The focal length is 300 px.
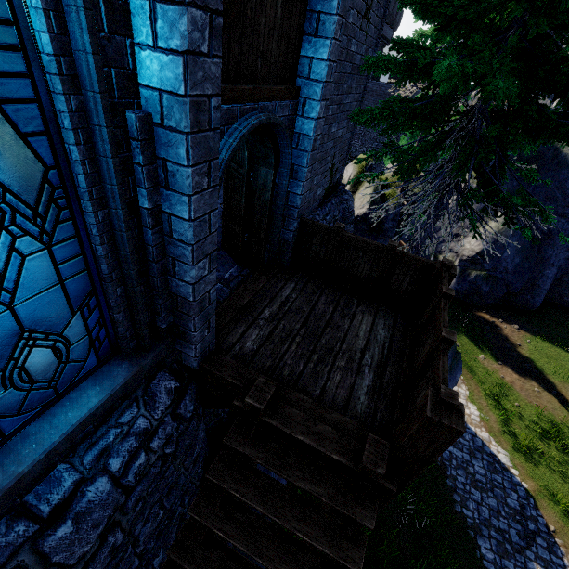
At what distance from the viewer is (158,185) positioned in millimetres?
2605

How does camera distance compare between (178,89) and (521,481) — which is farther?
(521,481)

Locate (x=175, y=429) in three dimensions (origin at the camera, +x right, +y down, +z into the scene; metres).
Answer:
(-1.45, 1.93, 3.93)

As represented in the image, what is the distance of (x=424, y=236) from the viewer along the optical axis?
7384 millimetres

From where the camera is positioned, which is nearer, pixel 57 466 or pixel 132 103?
pixel 132 103

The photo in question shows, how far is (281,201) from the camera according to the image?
5.21 metres

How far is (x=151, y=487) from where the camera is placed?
3.60m

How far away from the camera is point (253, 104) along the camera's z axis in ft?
11.5

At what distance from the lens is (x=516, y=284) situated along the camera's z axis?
20025mm

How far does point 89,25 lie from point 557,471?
18.5 m

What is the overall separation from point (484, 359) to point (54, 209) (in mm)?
19519

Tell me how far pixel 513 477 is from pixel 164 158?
52.7ft

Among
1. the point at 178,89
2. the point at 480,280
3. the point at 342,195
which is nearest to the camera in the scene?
the point at 178,89

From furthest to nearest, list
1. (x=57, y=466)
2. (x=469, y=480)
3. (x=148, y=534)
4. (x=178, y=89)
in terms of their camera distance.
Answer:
(x=469, y=480) → (x=148, y=534) → (x=57, y=466) → (x=178, y=89)

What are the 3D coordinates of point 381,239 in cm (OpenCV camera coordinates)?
(370, -169, 1134)

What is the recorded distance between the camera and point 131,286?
2.78m

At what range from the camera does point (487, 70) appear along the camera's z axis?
4901 millimetres

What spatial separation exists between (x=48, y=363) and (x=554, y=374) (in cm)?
2214

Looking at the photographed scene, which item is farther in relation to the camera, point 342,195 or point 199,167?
point 342,195

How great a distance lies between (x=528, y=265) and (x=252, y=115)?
2338 centimetres

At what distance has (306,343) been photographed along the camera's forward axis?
469cm

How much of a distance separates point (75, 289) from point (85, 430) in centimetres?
165

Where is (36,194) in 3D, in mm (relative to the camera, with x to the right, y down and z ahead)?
(-1609, -583, 1918)
